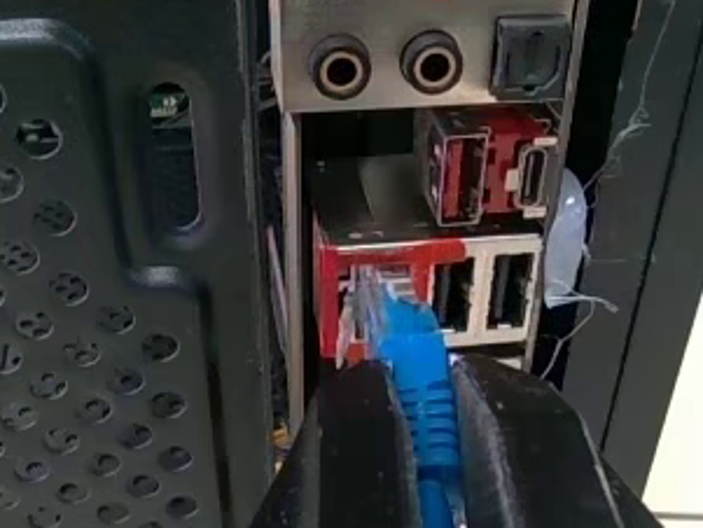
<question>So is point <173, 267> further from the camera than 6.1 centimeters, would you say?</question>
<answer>yes</answer>
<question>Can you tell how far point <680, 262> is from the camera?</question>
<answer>13 centimeters</answer>
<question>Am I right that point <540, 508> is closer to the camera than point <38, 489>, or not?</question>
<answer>yes</answer>
